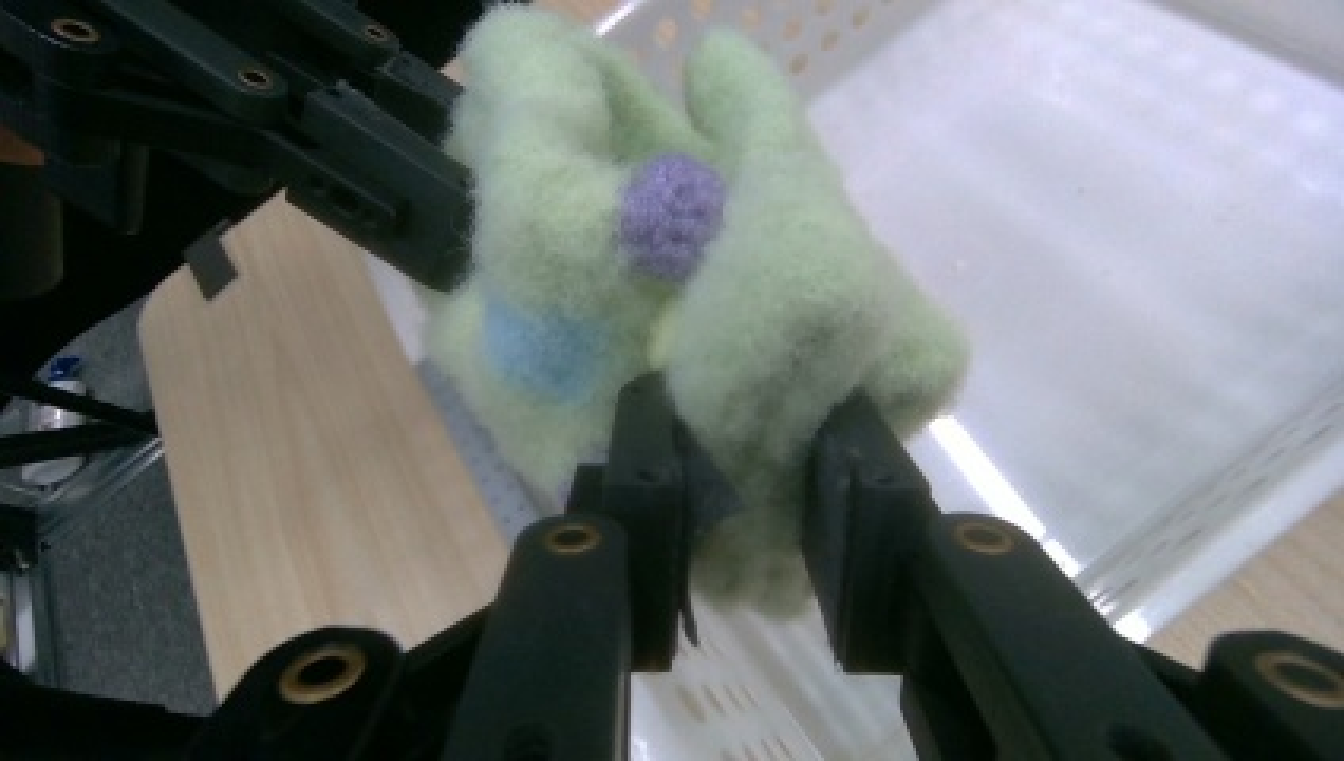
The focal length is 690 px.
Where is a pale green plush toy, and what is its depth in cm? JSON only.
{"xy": [679, 255], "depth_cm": 8.9}
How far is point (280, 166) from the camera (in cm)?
11.9
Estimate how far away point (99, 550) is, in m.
1.23
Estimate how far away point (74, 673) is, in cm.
114.3
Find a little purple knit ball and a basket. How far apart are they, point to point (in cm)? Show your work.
Little purple knit ball: pixel (673, 191), depth ~ 8.8 cm
Basket: pixel (1085, 147), depth ~ 23.9 cm
Gap across the image ~ 15.5 cm
Depth gap = 23.9 - 8.8 = 15.1 cm
Straight-line distance = sqrt(gap across the image**2 + depth gap**2) = sqrt(15.5**2 + 15.1**2) = 21.6 cm
